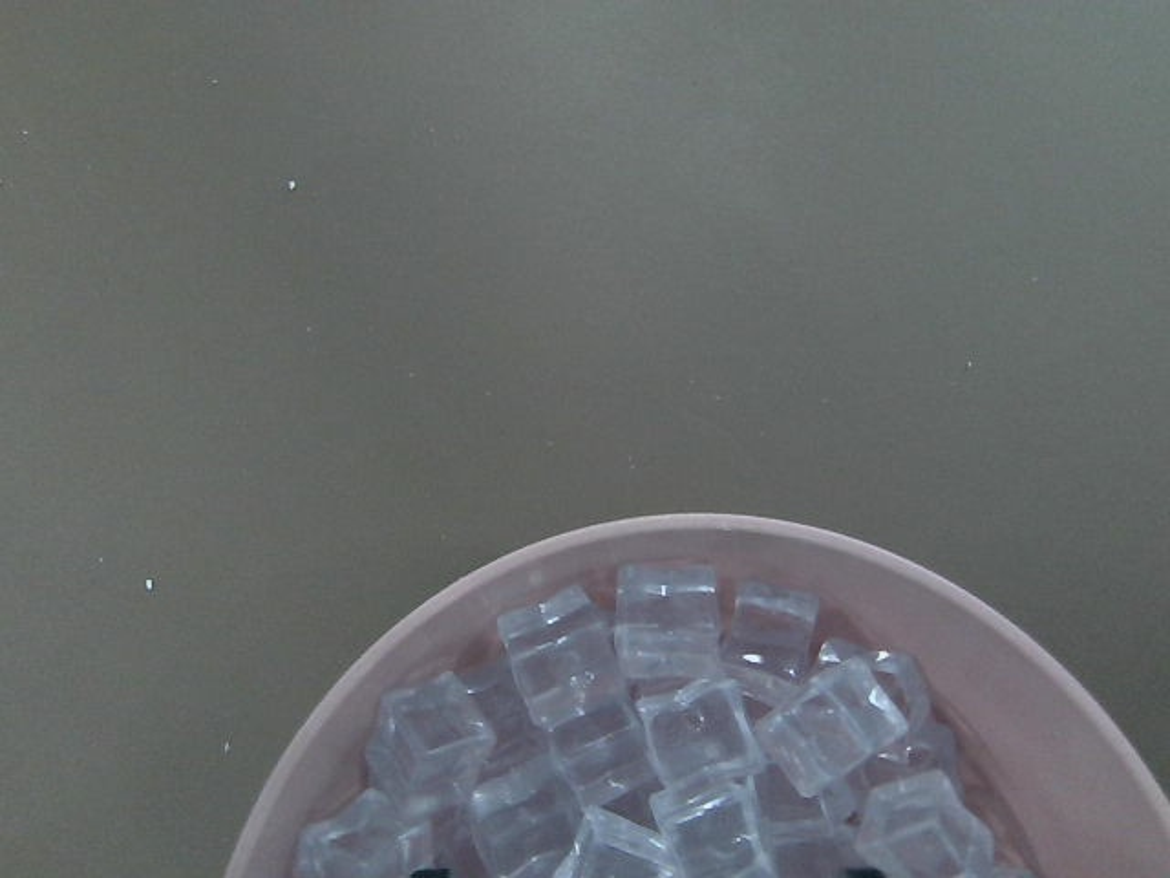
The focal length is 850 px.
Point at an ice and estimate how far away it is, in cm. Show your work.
Position in the image: (668, 611)
Edge pixels: (667, 567), (667, 675)
Apparent size = 675 - 567 = 108 px
True size ~ 2.6 cm
Distance from the camera = focal length * true size / apparent size = 850 * 2.6 / 108 = 20.5 cm
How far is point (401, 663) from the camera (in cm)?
18.5
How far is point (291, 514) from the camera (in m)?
0.289
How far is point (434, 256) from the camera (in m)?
0.314
